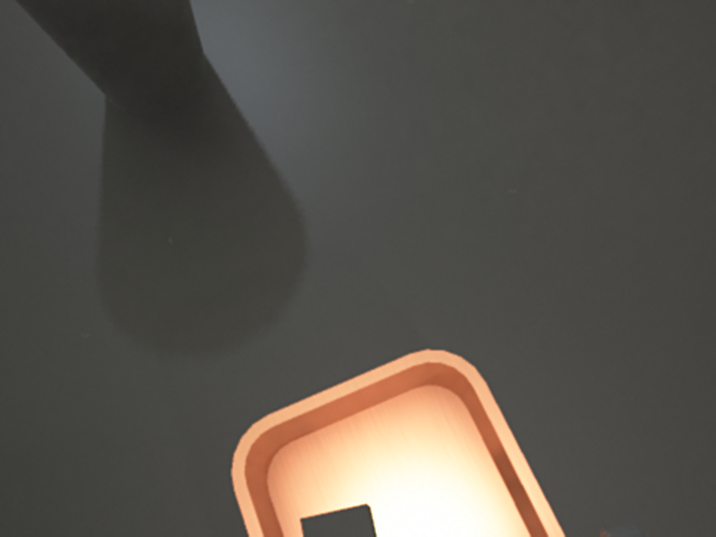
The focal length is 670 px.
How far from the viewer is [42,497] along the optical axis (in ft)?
0.79

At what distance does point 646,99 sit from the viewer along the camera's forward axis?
0.933 feet

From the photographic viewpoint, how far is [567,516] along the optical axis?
226 millimetres

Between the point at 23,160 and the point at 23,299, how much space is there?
70 millimetres

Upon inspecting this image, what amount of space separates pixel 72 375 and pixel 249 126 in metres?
0.13

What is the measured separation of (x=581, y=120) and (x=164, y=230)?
181 mm

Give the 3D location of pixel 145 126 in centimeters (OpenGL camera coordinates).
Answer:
(-9.8, 6.6, -30.3)

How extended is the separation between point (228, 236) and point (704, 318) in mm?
184

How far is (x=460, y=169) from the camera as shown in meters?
0.28

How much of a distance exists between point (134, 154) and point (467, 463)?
194 mm

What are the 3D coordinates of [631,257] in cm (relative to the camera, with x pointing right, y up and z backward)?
(10.3, 0.4, -25.9)

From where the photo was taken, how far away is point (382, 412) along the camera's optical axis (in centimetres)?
24.1

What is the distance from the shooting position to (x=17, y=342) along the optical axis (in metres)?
0.27

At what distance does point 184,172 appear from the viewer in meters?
0.29

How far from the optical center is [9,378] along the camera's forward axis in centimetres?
26.1

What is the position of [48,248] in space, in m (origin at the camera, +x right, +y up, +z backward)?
(-0.135, 0.009, -0.282)

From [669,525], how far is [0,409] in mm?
246

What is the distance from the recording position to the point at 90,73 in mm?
275
